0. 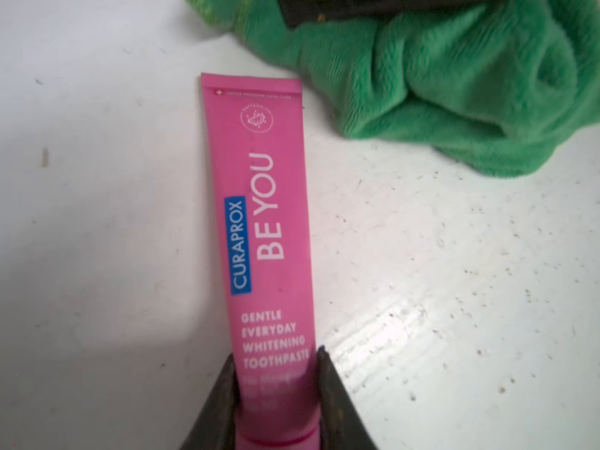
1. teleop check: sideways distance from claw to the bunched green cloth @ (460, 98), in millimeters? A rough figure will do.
67 mm right to line up with the bunched green cloth @ (460, 98).
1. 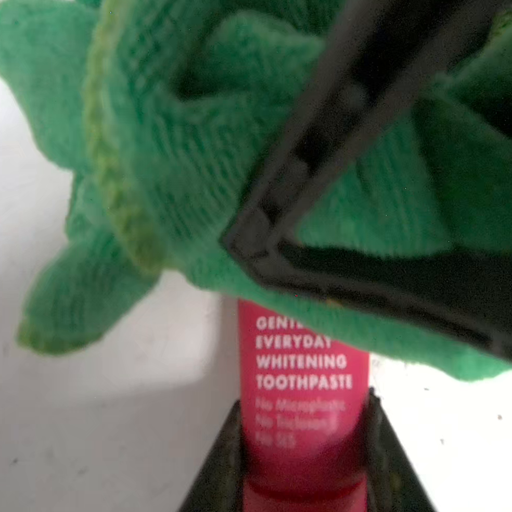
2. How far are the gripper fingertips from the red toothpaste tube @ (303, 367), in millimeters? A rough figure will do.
Close to 21 mm.
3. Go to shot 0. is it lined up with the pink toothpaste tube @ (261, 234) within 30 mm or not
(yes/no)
no
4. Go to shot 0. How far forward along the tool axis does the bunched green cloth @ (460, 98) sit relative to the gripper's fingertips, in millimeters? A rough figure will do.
Looks like 37 mm.
